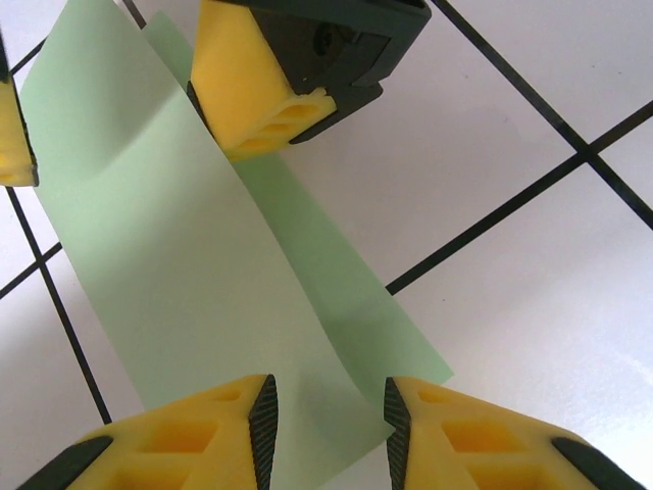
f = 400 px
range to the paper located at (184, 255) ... 16.0 centimeters
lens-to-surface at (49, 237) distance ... 18.3 centimeters
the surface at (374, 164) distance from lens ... 14.5 centimeters
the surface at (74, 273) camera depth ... 17.6 centimeters
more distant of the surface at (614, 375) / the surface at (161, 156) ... the surface at (161, 156)
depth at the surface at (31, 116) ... 19.4 centimeters
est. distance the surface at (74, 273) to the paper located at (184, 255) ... 5.7 centimeters
